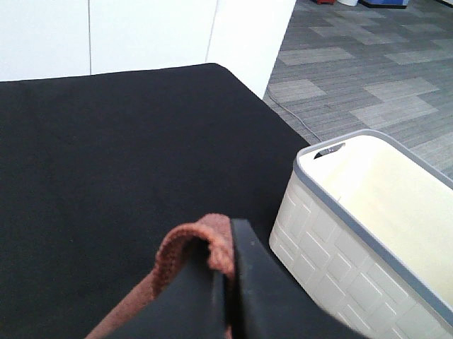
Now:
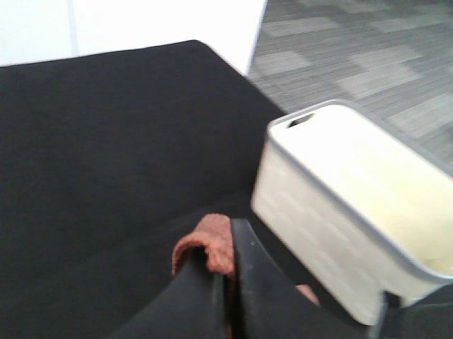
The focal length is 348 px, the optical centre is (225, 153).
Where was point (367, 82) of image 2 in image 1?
[383, 113]
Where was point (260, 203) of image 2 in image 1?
[280, 243]
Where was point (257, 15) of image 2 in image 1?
[277, 41]
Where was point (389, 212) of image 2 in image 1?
[425, 260]
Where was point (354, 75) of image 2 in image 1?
[371, 105]
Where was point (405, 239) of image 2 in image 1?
[444, 292]
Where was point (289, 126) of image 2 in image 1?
[316, 156]
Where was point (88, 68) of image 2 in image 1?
[100, 86]
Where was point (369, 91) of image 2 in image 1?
[386, 123]
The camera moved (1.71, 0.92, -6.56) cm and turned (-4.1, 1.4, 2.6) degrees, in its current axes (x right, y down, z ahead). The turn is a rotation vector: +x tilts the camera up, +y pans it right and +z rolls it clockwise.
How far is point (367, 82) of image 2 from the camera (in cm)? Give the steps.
In image 1: (383, 113)
Lens distortion: small
Without the rotation = (383, 113) rotated by (4.1, -1.4, -2.6) degrees = (372, 81)
Parallax in x = 372 - 367 = 5 px, too small to triangulate
Depth ≈ 286.9 cm
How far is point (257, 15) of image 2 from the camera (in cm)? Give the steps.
In image 1: (277, 41)
Lens distortion: small
Without the rotation = (277, 41) rotated by (4.1, -1.4, -2.6) degrees = (264, 11)
Parallax in x = 264 - 257 = 7 px, too small to triangulate
Depth ≈ 147.1 cm
